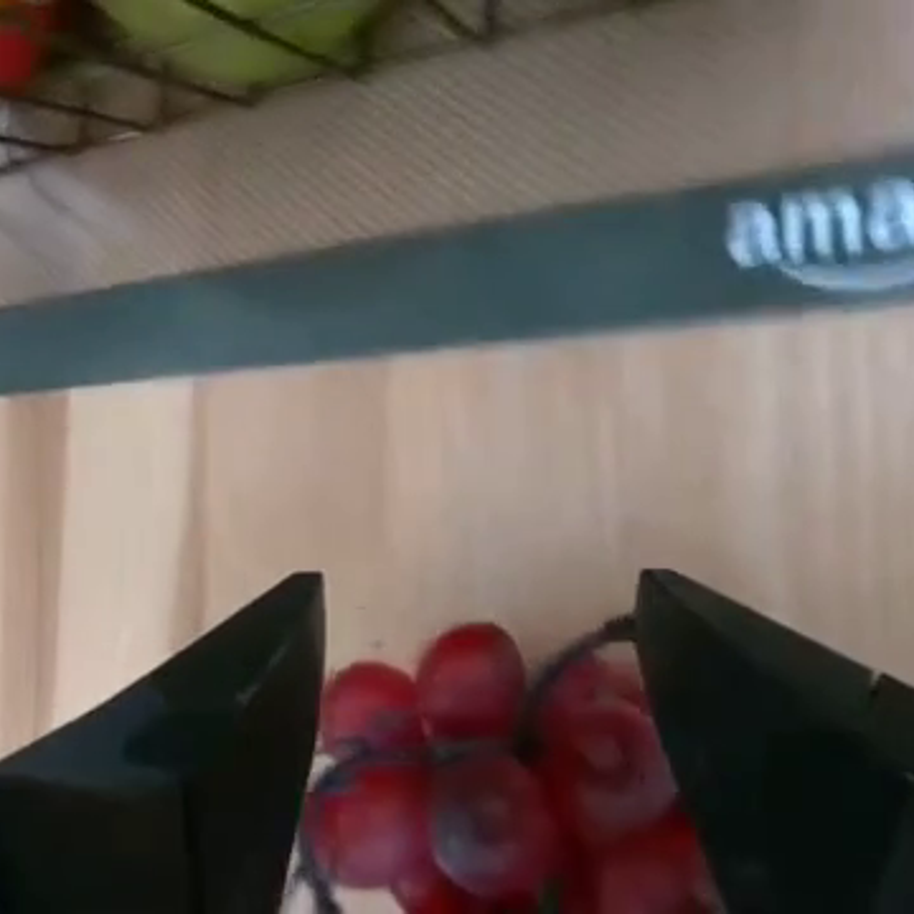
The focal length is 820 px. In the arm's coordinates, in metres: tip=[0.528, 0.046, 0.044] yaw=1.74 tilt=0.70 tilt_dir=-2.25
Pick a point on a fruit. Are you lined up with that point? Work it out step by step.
Fruit: pixel (473, 668)
Going straight down, the gripper lands at: (574, 596)
Gap right in the picture ≈ -0.008 m
Gap up in the picture ≈ -0.011 m
Picture right, in the arm's axes = (cos(yaw), sin(yaw)) = (cos(1.74), sin(1.74)) = (-0.168, 0.986)
Picture up, in the arm's axes = (-sin(yaw), cos(yaw)) = (-0.986, -0.168)
Move = gap right × picture right + gap up × picture up = -0.008 × (-0.168, 0.986) + (-0.011) × (-0.986, -0.168) = (0.012, -0.006) m
Target = tip + move = (0.528, 0.046) + (0.012, -0.006) = (0.540, 0.040) m
Length of the move = √(0.012² + (-0.006)²) = 0.013 m
Lined up (within 0.02 m)? 0.013 < 0.02, so yes
